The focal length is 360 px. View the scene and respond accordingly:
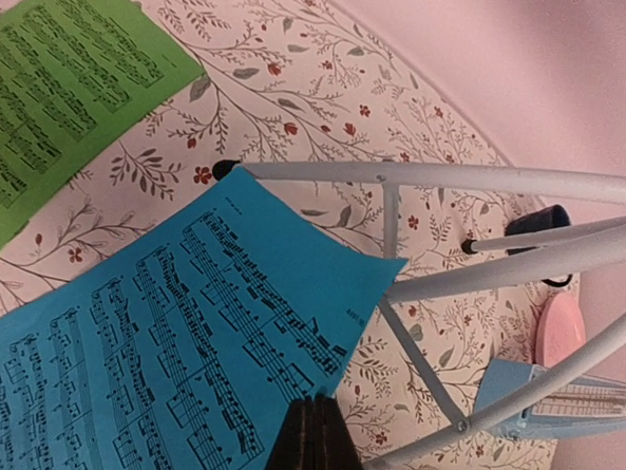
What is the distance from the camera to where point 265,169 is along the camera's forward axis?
0.844 feet

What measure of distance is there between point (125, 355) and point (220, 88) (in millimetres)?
260

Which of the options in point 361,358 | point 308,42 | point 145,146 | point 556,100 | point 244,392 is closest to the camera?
point 244,392

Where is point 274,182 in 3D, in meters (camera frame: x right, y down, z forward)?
(-0.035, -0.048, 0.325)

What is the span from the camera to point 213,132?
308 mm

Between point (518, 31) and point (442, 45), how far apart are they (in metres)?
0.117

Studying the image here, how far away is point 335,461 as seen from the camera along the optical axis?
0.064 meters

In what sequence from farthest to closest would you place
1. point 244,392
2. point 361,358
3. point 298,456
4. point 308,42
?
point 308,42, point 361,358, point 244,392, point 298,456

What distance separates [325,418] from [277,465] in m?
0.020

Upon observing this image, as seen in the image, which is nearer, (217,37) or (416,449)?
(416,449)

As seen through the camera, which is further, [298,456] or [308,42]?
[308,42]

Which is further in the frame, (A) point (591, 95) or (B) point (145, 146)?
(A) point (591, 95)

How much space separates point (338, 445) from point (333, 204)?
29.3cm

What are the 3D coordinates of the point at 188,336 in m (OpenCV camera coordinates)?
(-0.055, 0.045, 0.147)

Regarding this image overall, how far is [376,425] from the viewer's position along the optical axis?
31.7 cm

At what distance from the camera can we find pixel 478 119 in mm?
541

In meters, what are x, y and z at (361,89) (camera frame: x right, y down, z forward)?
(0.059, -0.178, 0.413)

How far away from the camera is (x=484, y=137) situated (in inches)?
20.98

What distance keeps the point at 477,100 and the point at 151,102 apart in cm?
48.0

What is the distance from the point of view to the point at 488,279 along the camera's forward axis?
21.6 cm

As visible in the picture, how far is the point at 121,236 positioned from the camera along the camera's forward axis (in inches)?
9.88

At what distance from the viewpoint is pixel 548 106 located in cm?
45.6

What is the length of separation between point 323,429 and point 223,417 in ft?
0.177
